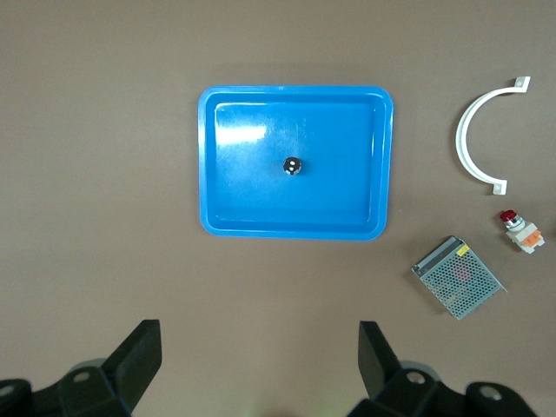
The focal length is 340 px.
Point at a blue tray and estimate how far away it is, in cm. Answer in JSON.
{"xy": [333, 130], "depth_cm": 59.9}
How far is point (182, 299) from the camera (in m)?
0.67
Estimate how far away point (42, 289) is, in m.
0.68
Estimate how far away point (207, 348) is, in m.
0.68
